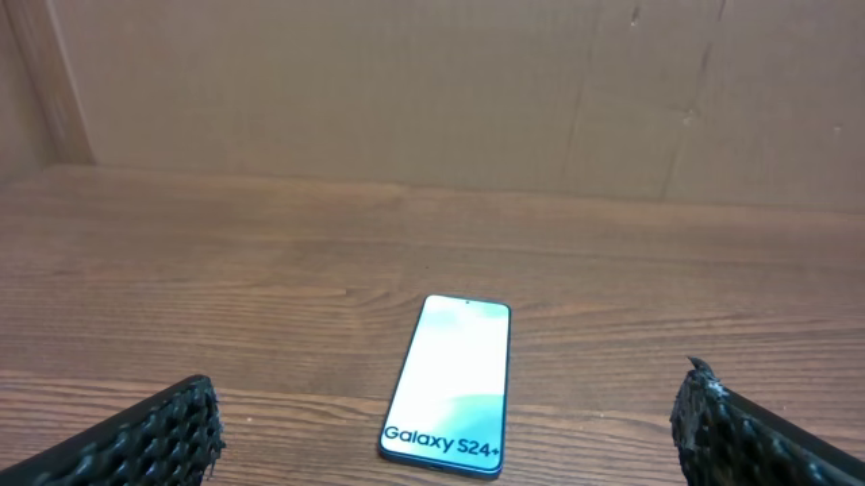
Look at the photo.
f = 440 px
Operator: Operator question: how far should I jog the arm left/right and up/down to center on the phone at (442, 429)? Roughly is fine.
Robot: Getting the TCP in line with the phone takes 0.01 m right and 0.15 m down.
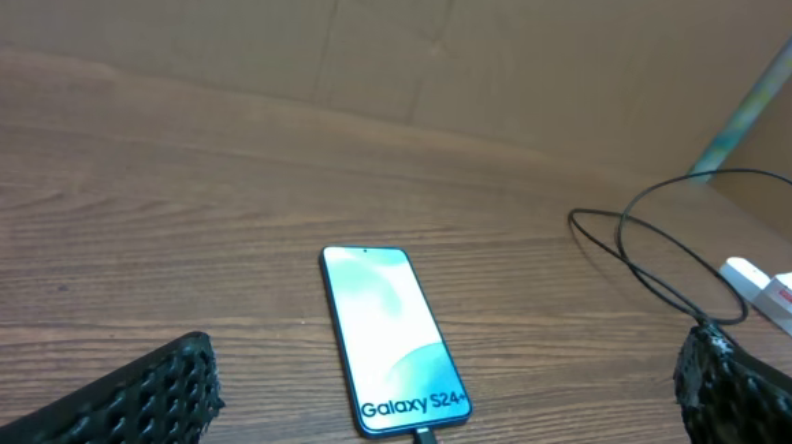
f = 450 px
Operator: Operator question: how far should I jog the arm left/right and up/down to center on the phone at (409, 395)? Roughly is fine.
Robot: Getting the TCP in line with the phone takes 0.01 m left and 0.16 m down.
